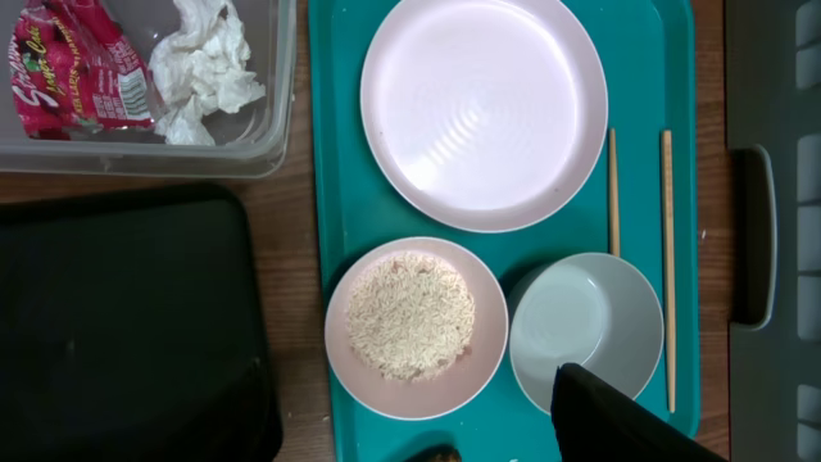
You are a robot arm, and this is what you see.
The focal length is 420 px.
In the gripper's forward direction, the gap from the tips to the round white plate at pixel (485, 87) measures 25.9 centimeters.
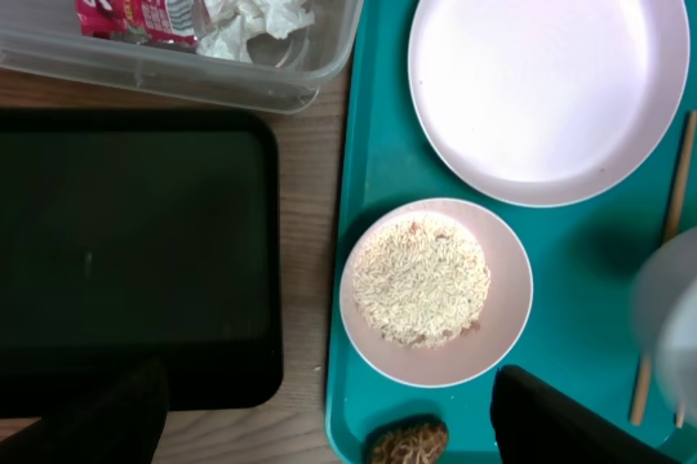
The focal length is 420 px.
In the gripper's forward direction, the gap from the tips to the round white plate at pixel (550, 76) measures 23.1 centimeters.
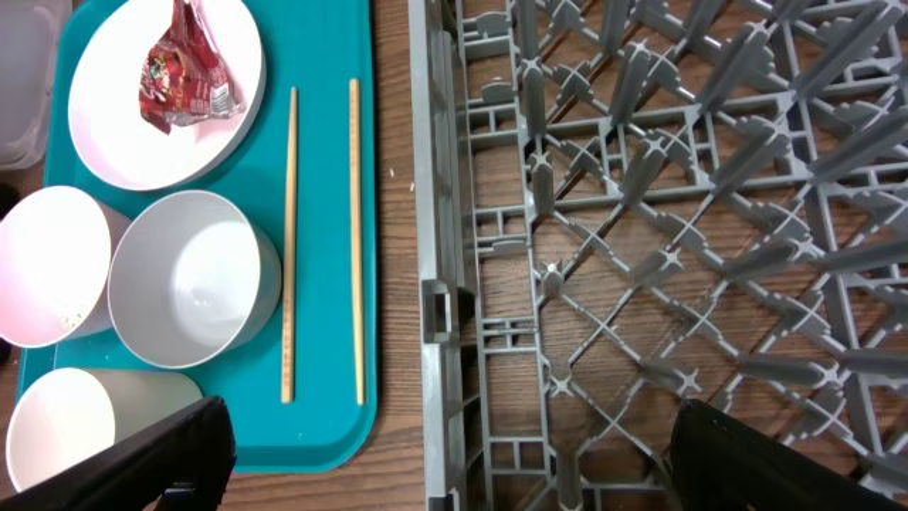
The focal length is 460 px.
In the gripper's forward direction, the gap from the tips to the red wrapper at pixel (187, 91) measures 29.4 centimeters.
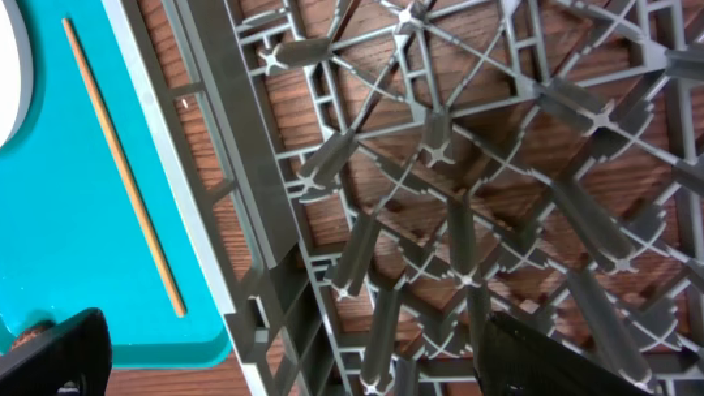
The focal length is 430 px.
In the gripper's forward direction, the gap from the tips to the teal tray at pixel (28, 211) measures 25.4 centimeters.
